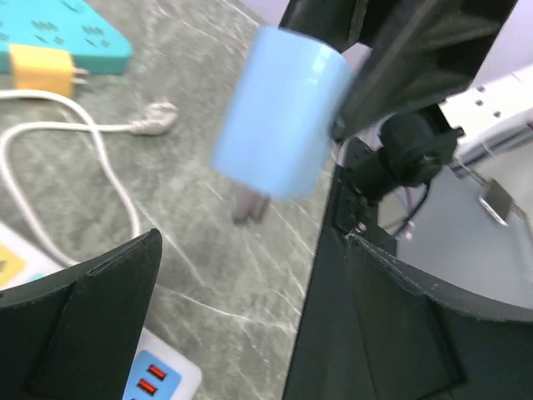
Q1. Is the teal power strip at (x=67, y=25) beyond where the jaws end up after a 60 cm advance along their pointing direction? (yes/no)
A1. no

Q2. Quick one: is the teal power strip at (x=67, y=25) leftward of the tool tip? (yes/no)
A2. yes

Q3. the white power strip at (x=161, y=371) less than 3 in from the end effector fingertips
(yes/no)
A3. no

